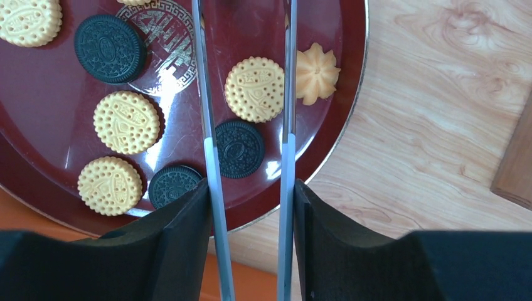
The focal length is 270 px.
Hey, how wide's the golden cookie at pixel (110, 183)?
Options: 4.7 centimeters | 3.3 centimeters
4.7 centimeters
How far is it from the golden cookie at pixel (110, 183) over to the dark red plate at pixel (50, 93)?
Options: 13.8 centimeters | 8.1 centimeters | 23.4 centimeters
8.1 centimeters
